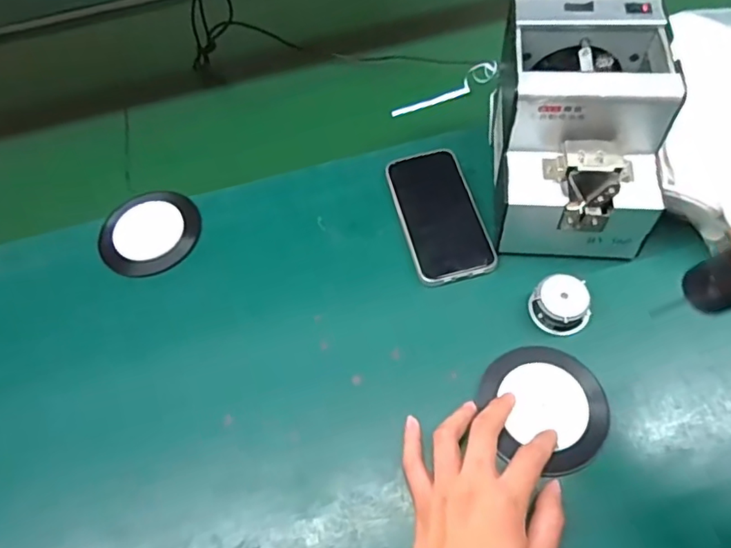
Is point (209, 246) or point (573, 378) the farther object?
point (209, 246)

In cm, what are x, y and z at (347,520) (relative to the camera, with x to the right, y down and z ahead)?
(-1.3, 18.4, 41.7)

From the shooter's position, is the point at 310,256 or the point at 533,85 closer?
the point at 533,85

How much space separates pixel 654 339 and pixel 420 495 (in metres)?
0.235

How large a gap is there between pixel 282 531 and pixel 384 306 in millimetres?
199

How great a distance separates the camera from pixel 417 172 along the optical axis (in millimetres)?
557

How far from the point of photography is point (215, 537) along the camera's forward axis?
416mm

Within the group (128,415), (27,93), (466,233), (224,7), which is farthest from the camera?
(27,93)

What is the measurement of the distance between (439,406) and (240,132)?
1.325 feet

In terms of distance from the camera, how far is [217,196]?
1.931 ft

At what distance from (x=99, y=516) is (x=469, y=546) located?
0.905 ft

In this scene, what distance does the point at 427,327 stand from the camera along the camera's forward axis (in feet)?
1.596

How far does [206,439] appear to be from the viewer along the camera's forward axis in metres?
0.457

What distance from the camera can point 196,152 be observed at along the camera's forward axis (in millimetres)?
649

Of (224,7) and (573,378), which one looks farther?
(224,7)

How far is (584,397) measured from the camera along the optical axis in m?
0.437

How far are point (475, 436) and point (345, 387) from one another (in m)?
0.121

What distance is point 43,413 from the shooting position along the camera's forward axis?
0.458m

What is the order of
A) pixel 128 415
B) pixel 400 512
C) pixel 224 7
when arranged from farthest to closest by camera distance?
pixel 224 7, pixel 128 415, pixel 400 512

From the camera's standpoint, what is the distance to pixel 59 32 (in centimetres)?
89.2

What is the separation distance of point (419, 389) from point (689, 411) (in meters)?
0.211

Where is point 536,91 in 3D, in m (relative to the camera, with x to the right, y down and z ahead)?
(0.131, -0.140, 0.421)

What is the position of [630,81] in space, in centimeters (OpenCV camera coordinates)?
(20.1, -14.6, 41.4)
